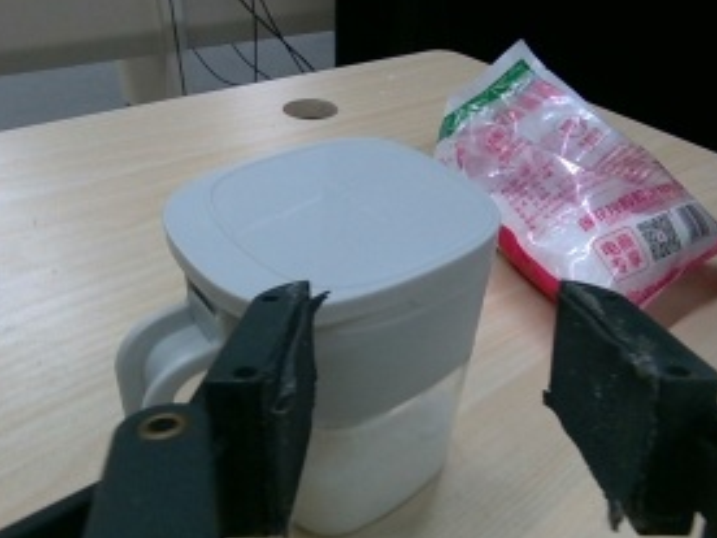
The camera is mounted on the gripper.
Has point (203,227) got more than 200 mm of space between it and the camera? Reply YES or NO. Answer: NO.
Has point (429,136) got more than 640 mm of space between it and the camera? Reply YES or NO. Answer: NO.
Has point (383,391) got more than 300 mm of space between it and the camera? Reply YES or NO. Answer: NO.
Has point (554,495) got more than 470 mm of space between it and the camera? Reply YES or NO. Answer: NO.
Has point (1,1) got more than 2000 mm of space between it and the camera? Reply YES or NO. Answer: NO.
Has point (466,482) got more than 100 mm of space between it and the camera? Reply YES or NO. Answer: YES.
